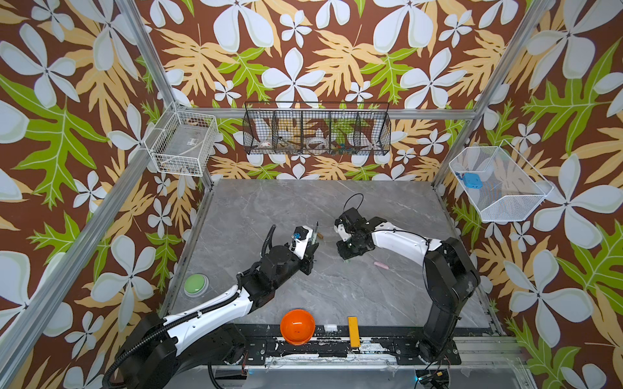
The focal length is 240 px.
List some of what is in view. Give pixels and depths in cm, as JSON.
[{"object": "black base rail", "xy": [260, 344], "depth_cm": 76.7}, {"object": "blue object in basket", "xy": [472, 180], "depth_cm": 87.1}, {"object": "yellow block", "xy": [353, 321], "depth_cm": 80.9}, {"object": "orange bowl", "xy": [298, 326], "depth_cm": 78.2}, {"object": "black wire basket", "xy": [275, 127], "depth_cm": 98.4}, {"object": "aluminium left corner post", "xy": [160, 76], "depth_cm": 82.9}]
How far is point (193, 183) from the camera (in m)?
1.13
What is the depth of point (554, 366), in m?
0.65
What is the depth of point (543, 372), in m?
0.68
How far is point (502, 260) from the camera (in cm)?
82.7
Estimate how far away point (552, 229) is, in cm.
65.3
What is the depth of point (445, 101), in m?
0.93
